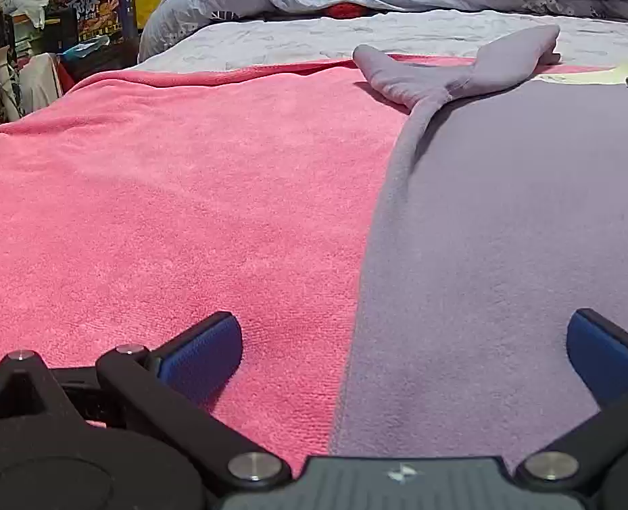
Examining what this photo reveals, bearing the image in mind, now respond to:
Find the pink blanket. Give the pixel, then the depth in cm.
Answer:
(134, 180), 27.4 cm

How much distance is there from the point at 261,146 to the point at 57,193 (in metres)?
0.13

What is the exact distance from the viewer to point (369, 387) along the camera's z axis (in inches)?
5.10

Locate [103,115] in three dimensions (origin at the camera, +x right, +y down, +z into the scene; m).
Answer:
(-0.187, -0.114, 0.402)

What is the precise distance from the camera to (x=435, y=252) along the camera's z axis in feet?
0.60

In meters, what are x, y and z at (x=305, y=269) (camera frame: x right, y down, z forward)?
(-0.003, 0.005, 0.183)

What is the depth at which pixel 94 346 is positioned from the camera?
153mm

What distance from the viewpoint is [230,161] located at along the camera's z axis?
0.29 meters

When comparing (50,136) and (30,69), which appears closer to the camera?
(50,136)

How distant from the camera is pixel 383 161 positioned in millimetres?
268

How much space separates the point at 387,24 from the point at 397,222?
0.75 meters

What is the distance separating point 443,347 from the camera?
13.9 cm

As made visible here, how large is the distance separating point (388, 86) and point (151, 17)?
33.29 inches

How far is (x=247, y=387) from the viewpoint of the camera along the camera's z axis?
13.5 centimetres

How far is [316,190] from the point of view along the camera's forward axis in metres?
0.24

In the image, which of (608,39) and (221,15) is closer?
(608,39)

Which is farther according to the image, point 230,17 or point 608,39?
point 230,17

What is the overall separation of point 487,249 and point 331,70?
37.1cm
